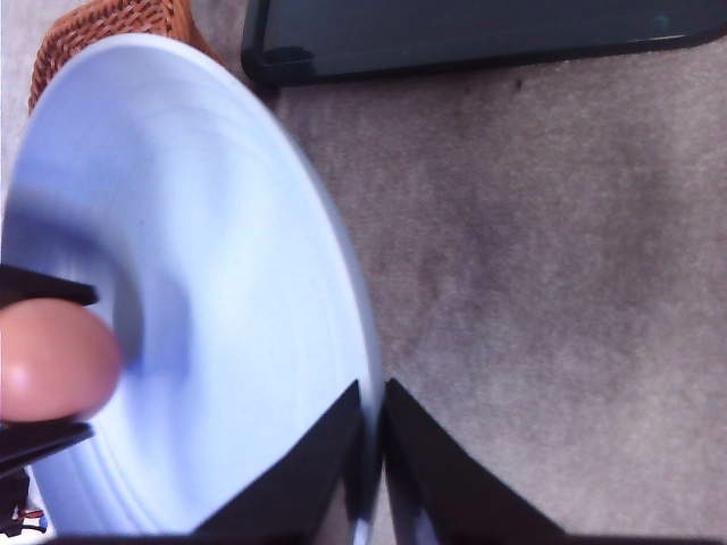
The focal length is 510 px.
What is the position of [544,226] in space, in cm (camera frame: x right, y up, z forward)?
(6.7, 1.7, 20.1)

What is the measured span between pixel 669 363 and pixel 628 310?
21 mm

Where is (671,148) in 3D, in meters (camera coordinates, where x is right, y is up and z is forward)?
(0.102, 0.042, 0.176)

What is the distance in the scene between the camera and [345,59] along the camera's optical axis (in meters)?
0.27

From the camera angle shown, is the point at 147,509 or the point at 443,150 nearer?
the point at 147,509

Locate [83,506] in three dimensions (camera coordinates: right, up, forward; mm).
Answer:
(-108, -88, 193)

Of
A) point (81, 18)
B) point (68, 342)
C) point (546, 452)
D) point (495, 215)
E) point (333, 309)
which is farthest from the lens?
point (81, 18)

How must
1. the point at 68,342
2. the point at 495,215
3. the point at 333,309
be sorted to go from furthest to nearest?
the point at 495,215 → the point at 68,342 → the point at 333,309

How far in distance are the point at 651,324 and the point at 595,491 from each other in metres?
0.06

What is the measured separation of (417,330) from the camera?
0.23 m

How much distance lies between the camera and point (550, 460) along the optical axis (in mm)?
192

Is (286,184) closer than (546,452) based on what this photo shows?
Yes

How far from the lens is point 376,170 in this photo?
255 mm

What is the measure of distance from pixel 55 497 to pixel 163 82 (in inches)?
6.15

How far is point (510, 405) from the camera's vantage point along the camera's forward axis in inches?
8.00

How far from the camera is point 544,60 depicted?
20.6 centimetres

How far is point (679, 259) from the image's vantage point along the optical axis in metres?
0.17

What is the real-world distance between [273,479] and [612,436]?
0.474ft

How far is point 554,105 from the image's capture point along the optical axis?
202 millimetres

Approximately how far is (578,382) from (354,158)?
0.494ft

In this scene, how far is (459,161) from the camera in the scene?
22.7 centimetres

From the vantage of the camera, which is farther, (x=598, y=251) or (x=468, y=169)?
(x=468, y=169)

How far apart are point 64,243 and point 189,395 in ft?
0.27
